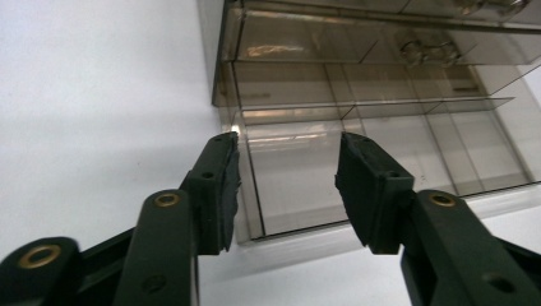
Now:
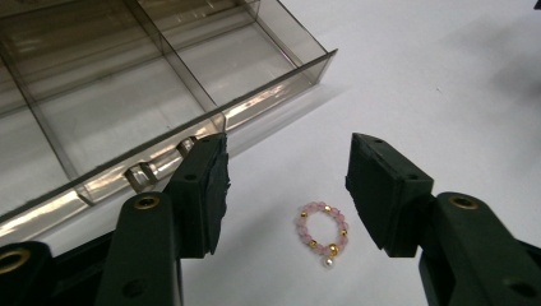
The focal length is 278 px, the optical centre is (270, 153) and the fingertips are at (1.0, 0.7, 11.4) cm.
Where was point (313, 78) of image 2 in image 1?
[531, 177]
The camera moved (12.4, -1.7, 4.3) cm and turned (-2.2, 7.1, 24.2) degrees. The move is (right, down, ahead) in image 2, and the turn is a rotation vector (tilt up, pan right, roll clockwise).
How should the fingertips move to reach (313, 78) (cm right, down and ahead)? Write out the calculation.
Same point in image 1: (531, 177)
Lens distortion: small
With the camera's turn undone = (531, 177) rotated by (2.2, -7.1, -24.2) degrees = (461, 73)
Disparity in x = 461 - 313 = 148 px
Pixels from centre = 461 - 270 = 191 px
Depth = (focal length * move right - pixels from centre * move ahead) / disparity = (278 * 12.4 - 191 * 4.3) / 148 = (3447.2 - 821.3) / 148 = 2625.9 / 148 = 17.7 cm
Right of the camera = (x - centre x) * depth / focal length = (313 - 270) * 17.7 / 278 = 2.7 cm
Down from the camera = (y - centre y) * depth / focal length = (78 - 153) * 17.7 / 278 = -4.8 cm
From the fingertips = (right, down, depth) - fingertips = (2.7, -4.8, 17.7) - (1.0, 0.7, 11.4) = (1.7, -5.5, 6.3) cm
Would closing now pinch that exact spot? no
